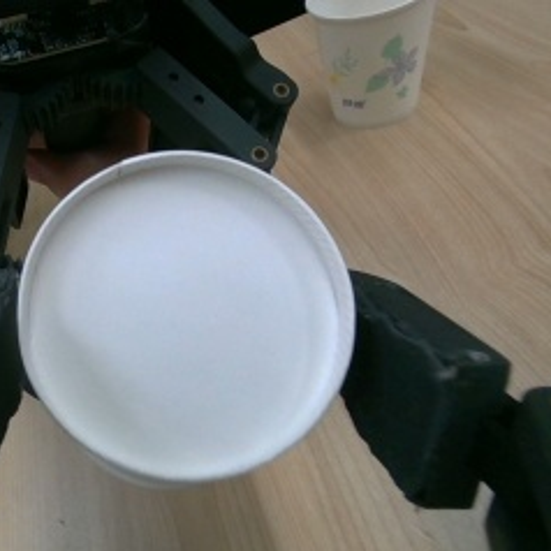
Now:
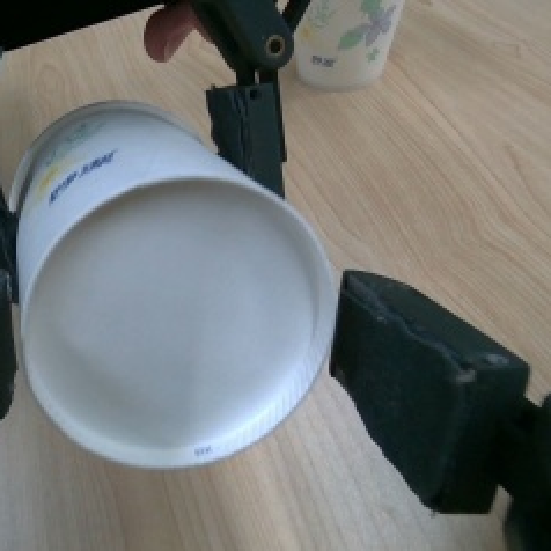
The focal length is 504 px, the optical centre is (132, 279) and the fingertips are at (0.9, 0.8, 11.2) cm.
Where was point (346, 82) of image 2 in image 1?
[379, 119]
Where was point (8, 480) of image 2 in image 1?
[83, 510]
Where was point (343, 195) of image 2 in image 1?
[379, 231]
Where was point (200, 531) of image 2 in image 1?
out of view
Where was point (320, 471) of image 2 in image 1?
[360, 498]
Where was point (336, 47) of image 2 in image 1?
[364, 90]
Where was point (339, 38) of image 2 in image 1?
[365, 82]
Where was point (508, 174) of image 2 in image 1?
[547, 198]
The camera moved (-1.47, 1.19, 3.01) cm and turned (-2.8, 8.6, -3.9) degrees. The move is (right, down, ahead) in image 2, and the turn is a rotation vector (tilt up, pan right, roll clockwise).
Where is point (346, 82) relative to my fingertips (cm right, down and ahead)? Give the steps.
Same point in image 1: (379, 119)
Lens distortion: small
Corrected for the turn = (379, 119) rotated by (2.8, -8.6, 3.9) degrees = (304, 116)
Parallax in x = 304 - 346 = -42 px
Pixels from centre = 304 - 132 = 172 px
Depth = (focal length · move right - pixels from centre · move ahead) / parallax = (504 · (-1.47) - 172 · 3.01) / (-42) = (-740.88 - 517.72) / (-42) = -1258.6 / (-42) = 30.0 cm
Right of the camera = (x - centre x) · depth / focal length = (346 - 132) · 30.0 / 504 = 12.7 cm
Down from the camera = (y - centre y) · depth / focal length = (82 - 279) · 30.0 / 504 = -11.7 cm
Offset = (right, down, depth) - fingertips = (12.7, -11.7, 30.0) - (0.9, 0.8, 11.2) = (11.8, -12.5, 18.8) cm
Between the fingers? no
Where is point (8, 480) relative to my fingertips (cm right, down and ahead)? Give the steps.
Same point in image 1: (83, 510)
Lens distortion: small
Corrected for the turn = (83, 510) rotated by (2.8, -8.6, 3.9) degrees = (-8, 480)
Parallax in x = -8 - 8 = -16 px
Pixels from centre = -8 - 132 = -140 px
Depth = (focal length · move right - pixels from centre · move ahead) / parallax = (504 · (-1.47) - (-140) · 3.01) / (-16) = (-740.88 - (-421.4)) / (-16) = -319.48 / (-16) = 20.0 cm
Right of the camera = (x - centre x) · depth / focal length = (8 - 132) · 20.0 / 504 = -4.9 cm
Down from the camera = (y - centre y) · depth / focal length = (480 - 279) · 20.0 / 504 = 8.0 cm
Offset = (right, down, depth) - fingertips = (-4.9, 8.0, 20.0) - (0.9, 0.8, 11.2) = (-5.8, 7.2, 8.8) cm
Between the fingers? no
